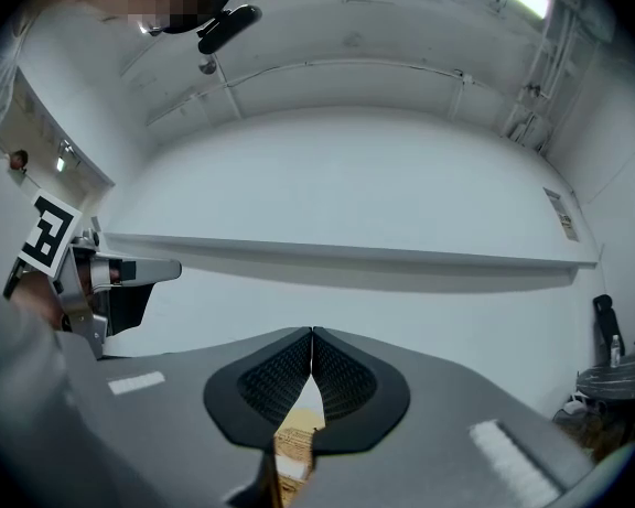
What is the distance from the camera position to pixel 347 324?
724mm

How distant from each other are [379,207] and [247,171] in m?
0.897

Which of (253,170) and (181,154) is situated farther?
(181,154)

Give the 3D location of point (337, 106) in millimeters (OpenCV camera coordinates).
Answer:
(212, -1487, 1334)

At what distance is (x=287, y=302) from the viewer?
2.612 ft

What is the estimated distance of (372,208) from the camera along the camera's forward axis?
0.774 m

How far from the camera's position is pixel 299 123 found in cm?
122.5

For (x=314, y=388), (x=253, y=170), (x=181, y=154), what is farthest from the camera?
(x=181, y=154)

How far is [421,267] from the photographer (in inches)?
30.95

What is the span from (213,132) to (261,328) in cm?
210.6

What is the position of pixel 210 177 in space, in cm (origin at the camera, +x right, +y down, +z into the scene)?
(-81.8, -57.8, 106.5)

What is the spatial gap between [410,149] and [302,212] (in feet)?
2.914

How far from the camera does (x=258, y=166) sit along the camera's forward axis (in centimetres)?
102.6

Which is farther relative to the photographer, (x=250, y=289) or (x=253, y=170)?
(x=253, y=170)

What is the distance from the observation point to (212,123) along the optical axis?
150.6 centimetres

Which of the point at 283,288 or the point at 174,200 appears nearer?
the point at 283,288

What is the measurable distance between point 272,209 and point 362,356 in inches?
33.83

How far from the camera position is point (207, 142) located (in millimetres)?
1364

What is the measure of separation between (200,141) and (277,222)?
5.618 ft

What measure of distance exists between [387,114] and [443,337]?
5.796 ft

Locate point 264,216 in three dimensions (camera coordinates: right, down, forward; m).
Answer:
(-0.279, -0.195, 0.830)

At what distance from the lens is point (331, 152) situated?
993 millimetres

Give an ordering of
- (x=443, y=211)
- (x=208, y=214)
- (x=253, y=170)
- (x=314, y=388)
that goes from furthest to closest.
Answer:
(x=253, y=170), (x=208, y=214), (x=443, y=211), (x=314, y=388)
